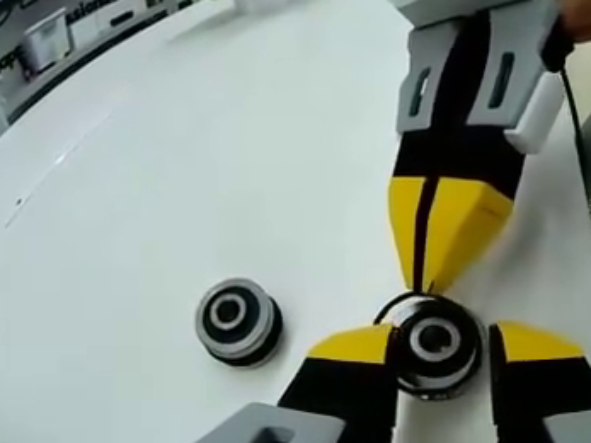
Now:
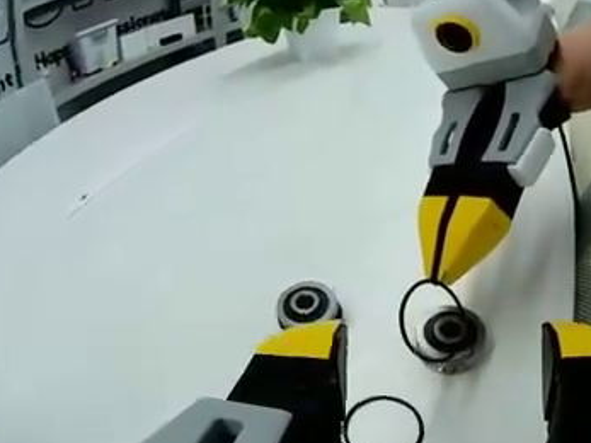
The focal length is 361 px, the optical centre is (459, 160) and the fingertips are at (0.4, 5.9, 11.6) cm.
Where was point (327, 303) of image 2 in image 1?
[258, 311]
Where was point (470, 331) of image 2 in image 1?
[465, 348]
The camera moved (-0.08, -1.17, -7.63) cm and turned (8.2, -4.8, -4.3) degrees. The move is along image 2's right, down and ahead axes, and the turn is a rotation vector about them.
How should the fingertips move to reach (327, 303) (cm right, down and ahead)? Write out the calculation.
Same point in image 1: (258, 311)
Lens distortion: too large to triangulate
Depth ≈ 20.8 cm
Right of the camera ≈ -8.5 cm
Down from the camera ≈ 9.2 cm
Offset = (right, down, depth) - fingertips = (-8.5, 9.2, 20.8) - (0.4, 5.9, 11.6) = (-8.9, 3.3, 9.2) cm
Between the fingers? no
